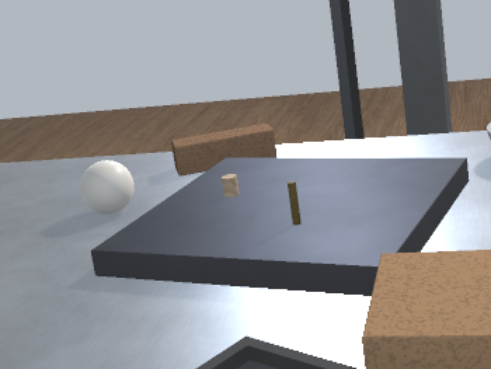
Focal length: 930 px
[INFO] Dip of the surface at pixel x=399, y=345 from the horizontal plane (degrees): 89 deg
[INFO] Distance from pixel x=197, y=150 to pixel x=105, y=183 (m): 0.118 meters
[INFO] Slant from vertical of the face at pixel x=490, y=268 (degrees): 90 deg
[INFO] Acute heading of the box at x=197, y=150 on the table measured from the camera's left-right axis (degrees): 11 deg
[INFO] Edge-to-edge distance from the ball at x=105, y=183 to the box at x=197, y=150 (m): 0.069 meters
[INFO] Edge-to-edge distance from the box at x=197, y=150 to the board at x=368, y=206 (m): 0.032 meters
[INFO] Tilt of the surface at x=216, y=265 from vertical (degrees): 1 deg
